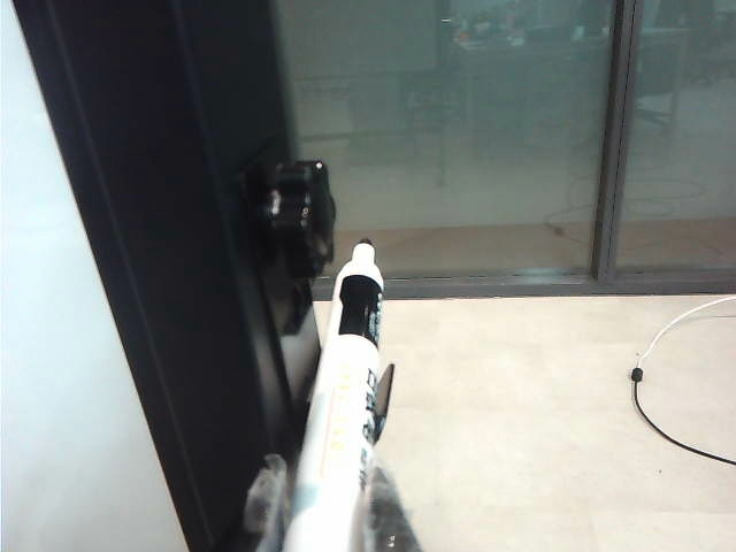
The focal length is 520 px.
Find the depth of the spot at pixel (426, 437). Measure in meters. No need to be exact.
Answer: About 1.24 m.
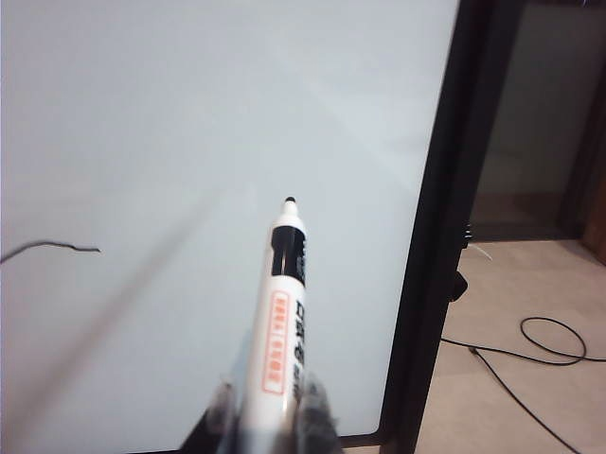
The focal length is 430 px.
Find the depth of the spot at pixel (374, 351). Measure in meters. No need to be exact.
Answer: About 0.39 m.
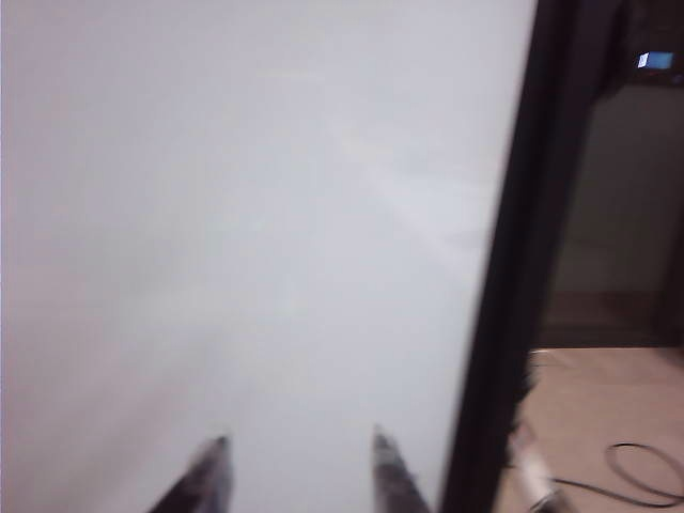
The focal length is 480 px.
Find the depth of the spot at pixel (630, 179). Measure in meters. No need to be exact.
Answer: About 2.25 m.
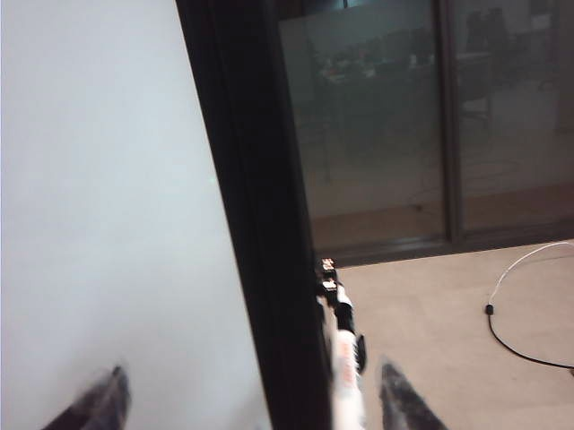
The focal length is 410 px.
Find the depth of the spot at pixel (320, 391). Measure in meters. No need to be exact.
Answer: About 0.21 m.
